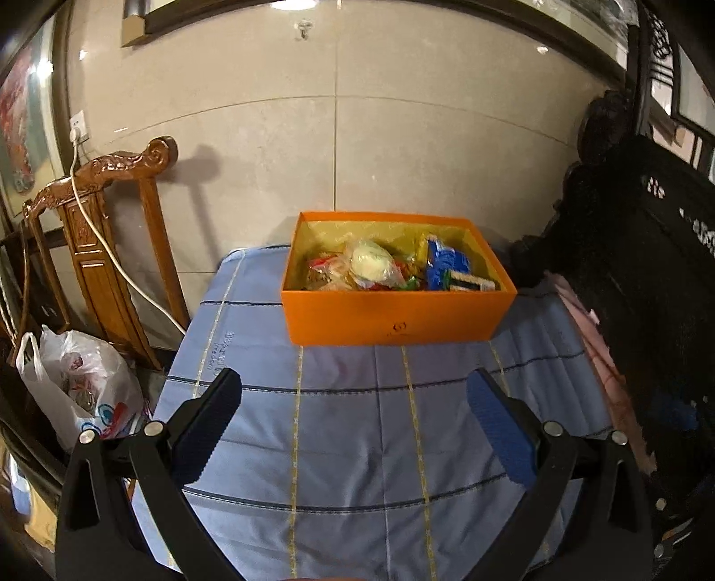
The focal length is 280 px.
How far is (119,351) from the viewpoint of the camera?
56.2 cm

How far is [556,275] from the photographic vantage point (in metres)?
0.556

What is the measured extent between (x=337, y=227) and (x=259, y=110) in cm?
27.4

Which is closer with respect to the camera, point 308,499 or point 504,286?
point 308,499

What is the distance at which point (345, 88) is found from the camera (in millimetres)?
377

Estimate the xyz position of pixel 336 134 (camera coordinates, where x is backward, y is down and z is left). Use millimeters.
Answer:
(-438, -290, 31)

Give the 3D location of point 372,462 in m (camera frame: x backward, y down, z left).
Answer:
(-0.290, 0.200, -0.022)

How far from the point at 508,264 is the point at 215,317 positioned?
0.611 meters

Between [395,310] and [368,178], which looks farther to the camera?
[368,178]

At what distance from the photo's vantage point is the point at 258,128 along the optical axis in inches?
16.57

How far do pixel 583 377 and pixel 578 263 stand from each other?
270 mm

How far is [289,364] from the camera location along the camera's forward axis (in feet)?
1.277

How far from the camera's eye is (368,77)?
36.3 centimetres

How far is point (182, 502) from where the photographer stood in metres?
0.039

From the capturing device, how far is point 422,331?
40.7 cm

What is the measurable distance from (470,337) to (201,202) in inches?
23.51

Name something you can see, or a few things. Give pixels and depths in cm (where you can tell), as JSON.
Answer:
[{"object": "blue packet", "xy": [444, 264], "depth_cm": 40.5}, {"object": "blue striped cloth", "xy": [357, 429], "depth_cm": 32.3}, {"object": "pale round bun", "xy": [370, 264], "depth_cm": 40.1}, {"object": "orange box", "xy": [393, 320], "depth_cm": 38.5}, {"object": "white plastic bag", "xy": [75, 393]}, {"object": "carved wooden chair", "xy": [104, 227]}]

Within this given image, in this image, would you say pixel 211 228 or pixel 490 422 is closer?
pixel 490 422
